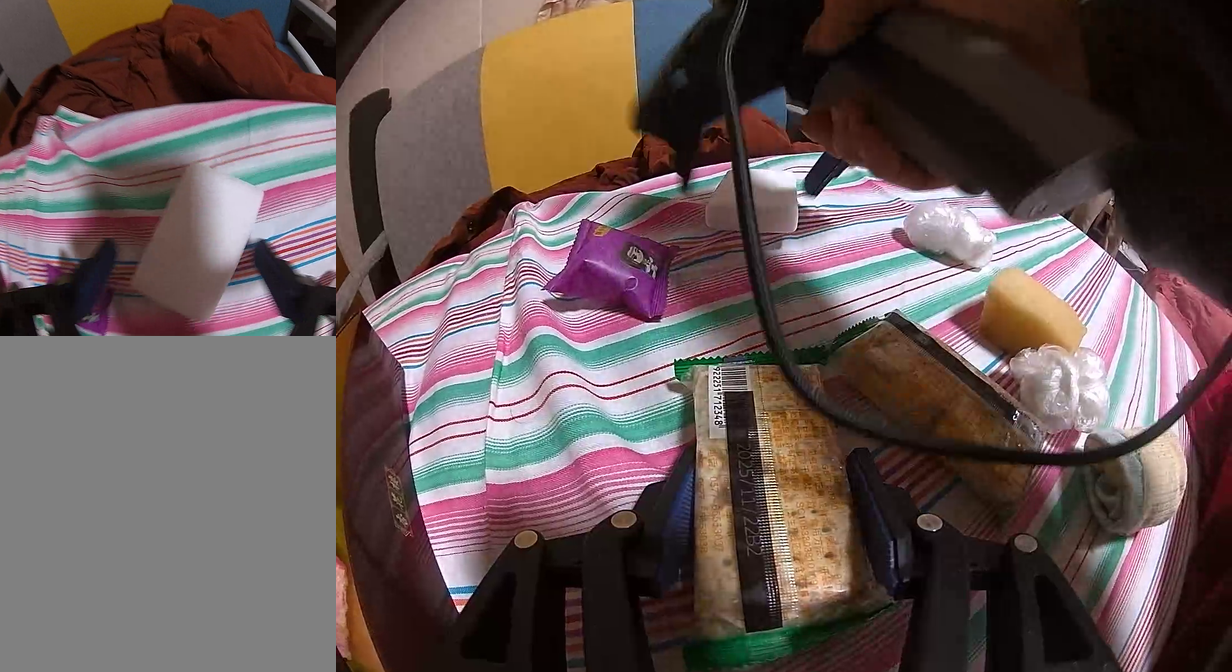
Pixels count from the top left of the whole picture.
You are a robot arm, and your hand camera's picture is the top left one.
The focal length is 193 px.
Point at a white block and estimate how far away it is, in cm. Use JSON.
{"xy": [200, 240], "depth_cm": 11.7}
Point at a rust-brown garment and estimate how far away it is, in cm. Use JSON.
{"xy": [185, 61], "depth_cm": 21.1}
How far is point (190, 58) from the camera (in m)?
0.194
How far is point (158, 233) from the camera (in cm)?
12.1
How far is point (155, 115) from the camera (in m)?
0.172
